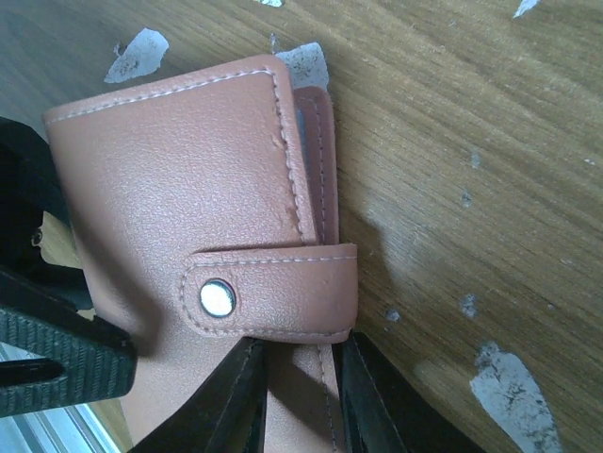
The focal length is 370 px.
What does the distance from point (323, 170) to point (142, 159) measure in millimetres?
45

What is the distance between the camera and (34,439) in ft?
0.681

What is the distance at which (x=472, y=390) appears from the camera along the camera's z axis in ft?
0.271

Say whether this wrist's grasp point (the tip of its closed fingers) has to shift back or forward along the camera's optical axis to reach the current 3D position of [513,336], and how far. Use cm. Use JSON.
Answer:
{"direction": "back", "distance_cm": 1.8}

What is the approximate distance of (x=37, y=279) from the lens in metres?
0.131

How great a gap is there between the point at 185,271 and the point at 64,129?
51mm

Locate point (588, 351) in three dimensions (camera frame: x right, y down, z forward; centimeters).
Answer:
(5.5, 2.4, 7.1)

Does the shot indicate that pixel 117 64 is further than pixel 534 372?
Yes

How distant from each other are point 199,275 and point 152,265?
0.60 inches

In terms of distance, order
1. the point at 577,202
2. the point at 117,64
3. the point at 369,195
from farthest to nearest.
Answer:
the point at 117,64 → the point at 369,195 → the point at 577,202

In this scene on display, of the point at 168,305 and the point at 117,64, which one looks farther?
the point at 117,64

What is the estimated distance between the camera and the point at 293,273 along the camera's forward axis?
8.2cm

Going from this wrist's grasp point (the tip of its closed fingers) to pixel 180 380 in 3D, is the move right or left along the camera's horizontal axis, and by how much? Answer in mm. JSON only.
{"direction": "left", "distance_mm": 34}

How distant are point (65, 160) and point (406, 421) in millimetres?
102

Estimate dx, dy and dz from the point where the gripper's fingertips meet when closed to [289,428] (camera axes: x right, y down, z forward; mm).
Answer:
(-4, 18, -3)

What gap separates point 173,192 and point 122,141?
0.74 inches

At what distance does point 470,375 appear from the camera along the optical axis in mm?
83

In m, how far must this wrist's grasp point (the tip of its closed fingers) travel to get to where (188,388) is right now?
0.034

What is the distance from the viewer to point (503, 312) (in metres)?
0.078

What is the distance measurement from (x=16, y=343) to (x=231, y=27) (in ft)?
0.322

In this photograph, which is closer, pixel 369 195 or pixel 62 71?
pixel 369 195

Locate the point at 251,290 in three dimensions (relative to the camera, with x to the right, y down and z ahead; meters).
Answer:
(-0.012, 0.014, 0.086)

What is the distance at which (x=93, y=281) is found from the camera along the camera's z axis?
105 millimetres

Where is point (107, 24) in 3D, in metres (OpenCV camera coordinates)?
(-0.074, -0.077, 0.138)

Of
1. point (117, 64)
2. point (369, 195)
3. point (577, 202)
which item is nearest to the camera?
point (577, 202)

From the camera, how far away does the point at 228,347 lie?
0.305ft

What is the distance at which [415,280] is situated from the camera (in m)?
0.087
